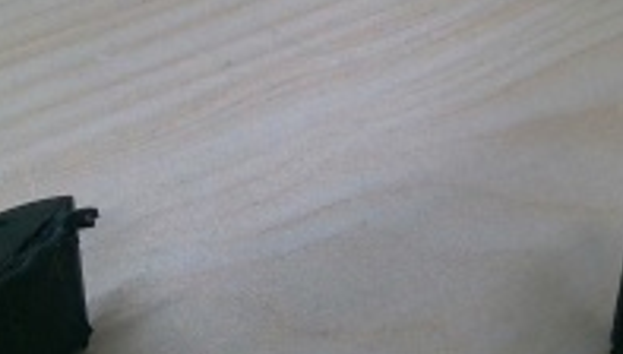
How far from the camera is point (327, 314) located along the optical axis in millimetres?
105

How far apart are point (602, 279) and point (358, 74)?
0.055 m

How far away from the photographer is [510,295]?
10.7 centimetres

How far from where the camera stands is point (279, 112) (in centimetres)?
12.4

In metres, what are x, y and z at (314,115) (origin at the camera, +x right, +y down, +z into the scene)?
(0.000, -0.011, 0.123)

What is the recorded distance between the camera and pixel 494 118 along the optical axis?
0.124m

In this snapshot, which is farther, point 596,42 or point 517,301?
point 596,42

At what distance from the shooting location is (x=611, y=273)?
0.110 m

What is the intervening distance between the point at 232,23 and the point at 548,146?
63mm

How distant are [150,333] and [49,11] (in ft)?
0.230

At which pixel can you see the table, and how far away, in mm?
(257, 17), 135 mm

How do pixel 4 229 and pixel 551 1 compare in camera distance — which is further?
pixel 551 1

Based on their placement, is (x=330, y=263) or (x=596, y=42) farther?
(x=596, y=42)

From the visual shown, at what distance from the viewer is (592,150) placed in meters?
0.121

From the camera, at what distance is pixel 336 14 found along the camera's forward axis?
13.5 cm

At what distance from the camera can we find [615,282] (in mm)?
109

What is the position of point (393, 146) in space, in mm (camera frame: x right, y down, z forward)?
(14, -5, 120)

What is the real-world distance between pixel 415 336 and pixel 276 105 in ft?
0.157
